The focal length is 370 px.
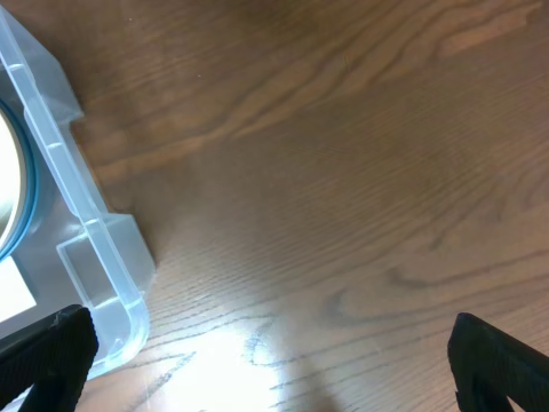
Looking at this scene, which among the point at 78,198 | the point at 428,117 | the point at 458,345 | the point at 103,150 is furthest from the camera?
the point at 428,117

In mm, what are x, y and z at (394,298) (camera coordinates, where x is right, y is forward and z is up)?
(121, 377, -93)

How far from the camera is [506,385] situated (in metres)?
0.074

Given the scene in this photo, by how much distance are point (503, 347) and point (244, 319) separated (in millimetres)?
312

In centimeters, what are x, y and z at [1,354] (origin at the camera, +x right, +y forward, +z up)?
(-5.2, 6.9, -2.8)

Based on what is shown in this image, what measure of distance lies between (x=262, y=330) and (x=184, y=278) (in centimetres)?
9.2

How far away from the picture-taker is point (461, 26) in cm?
36.8

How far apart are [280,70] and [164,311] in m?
0.259

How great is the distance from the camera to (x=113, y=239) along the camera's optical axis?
0.231 metres

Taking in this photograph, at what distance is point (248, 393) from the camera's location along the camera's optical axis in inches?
14.57

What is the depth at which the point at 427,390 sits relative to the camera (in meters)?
0.386

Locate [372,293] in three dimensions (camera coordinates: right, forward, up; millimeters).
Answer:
(98, 375, -88)

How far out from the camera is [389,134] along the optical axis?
36.7cm

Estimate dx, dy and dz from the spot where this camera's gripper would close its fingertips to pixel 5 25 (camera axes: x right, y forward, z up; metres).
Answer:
(-0.157, 0.118, 0.141)

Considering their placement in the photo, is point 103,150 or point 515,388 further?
point 103,150

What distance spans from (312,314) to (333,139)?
0.571 feet

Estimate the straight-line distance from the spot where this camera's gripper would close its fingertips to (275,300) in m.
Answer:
0.278

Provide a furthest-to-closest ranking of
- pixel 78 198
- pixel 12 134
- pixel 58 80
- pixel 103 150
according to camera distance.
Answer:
pixel 103 150 → pixel 58 80 → pixel 12 134 → pixel 78 198

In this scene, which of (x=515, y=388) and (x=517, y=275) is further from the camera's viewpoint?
(x=517, y=275)

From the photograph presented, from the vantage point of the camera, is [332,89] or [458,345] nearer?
[458,345]

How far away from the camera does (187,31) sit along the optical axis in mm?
345

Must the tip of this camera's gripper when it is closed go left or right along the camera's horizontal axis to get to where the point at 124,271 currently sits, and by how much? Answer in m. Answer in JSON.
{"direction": "left", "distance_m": 0.091}

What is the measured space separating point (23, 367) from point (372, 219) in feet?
1.098

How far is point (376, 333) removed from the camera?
14.88 inches

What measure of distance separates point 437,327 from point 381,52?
283 mm

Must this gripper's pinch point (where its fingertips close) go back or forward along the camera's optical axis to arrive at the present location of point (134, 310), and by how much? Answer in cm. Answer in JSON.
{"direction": "forward", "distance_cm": 13.1}

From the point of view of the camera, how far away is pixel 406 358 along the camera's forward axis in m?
0.382
